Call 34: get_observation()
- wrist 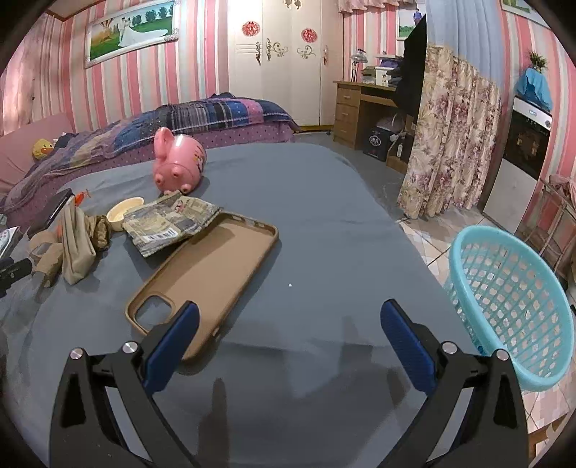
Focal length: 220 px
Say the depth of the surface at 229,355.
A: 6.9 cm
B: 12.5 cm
B
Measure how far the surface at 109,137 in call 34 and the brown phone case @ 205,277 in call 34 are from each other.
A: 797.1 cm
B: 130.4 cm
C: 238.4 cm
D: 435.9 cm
B
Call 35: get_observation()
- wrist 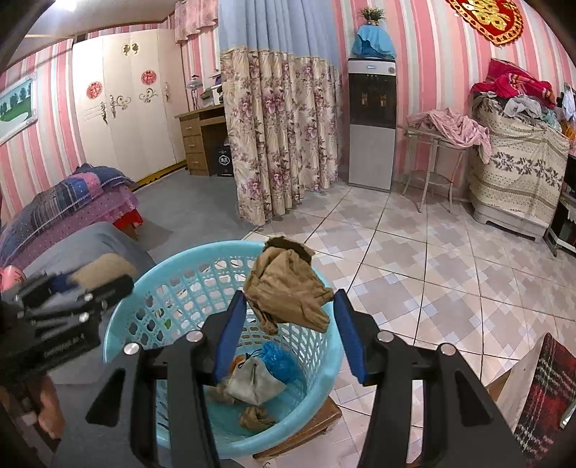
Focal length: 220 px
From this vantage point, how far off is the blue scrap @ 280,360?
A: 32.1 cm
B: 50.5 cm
A
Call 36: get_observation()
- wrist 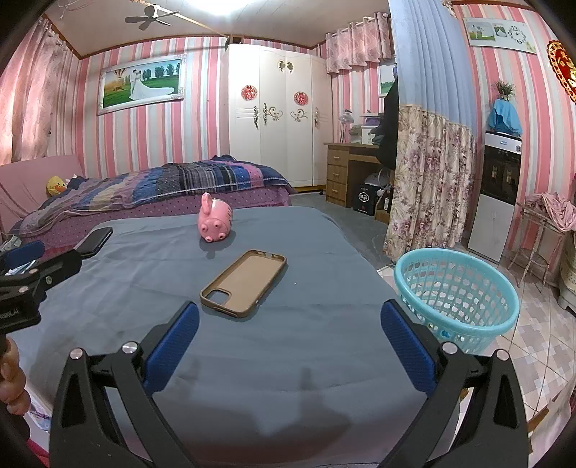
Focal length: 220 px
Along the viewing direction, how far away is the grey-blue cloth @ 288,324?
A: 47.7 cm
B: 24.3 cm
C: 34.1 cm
B
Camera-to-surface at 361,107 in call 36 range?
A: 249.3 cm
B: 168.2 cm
A
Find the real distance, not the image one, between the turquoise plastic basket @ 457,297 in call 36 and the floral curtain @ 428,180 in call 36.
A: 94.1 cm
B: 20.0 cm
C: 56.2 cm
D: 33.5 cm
A
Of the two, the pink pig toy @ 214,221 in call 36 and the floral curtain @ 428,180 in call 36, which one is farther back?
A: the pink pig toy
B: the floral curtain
B
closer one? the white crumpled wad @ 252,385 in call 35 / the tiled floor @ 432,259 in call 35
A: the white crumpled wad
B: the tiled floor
A
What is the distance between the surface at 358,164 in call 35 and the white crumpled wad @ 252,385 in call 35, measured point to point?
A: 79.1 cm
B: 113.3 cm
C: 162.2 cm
C
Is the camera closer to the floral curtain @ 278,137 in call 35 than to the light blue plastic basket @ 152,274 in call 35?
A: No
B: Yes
A
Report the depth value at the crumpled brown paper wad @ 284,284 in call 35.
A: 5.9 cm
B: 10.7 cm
B
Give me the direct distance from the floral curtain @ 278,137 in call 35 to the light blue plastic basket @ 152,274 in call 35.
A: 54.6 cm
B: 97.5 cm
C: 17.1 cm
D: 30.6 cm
B
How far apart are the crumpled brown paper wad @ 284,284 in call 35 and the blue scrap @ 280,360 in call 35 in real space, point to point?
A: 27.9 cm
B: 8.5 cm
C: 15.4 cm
A
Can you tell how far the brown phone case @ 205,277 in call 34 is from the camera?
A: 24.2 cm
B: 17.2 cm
B
